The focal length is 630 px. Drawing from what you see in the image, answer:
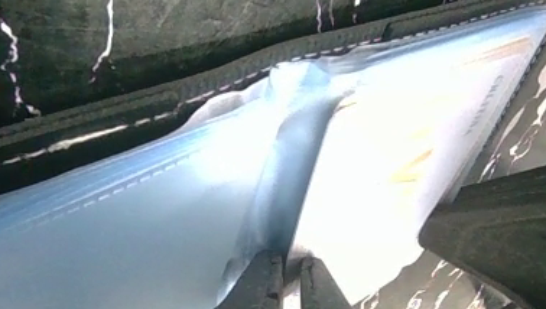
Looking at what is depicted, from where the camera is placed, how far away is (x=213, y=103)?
0.11 meters

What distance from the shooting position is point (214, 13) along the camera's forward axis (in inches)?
3.83

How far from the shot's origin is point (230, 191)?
120 mm

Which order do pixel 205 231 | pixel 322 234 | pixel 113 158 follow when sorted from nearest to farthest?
pixel 113 158
pixel 205 231
pixel 322 234

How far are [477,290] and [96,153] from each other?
24.6 centimetres

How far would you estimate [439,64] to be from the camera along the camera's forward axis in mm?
125

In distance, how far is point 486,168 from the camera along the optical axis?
20.1cm

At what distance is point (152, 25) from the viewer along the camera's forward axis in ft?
0.30

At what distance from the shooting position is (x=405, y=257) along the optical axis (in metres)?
0.18

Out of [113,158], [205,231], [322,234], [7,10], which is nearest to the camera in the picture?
[7,10]

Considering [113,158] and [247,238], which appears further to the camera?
[247,238]

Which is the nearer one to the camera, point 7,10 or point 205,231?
point 7,10

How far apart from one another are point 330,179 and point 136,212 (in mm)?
43

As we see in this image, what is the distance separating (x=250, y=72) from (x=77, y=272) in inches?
1.80

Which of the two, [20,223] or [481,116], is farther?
[481,116]

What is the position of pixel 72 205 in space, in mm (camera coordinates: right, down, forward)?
(-32, 8, 100)

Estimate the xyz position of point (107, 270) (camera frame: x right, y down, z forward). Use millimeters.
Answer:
(-30, 21, 113)

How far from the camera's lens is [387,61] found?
0.12 metres

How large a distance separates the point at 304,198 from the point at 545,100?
0.10 m

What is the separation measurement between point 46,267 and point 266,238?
0.05 meters

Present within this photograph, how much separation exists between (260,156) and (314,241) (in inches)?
1.33

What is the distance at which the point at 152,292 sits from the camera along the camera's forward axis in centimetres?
12.5

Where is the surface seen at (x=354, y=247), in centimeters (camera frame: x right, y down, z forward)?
(2.1, 2.4, 15.8)
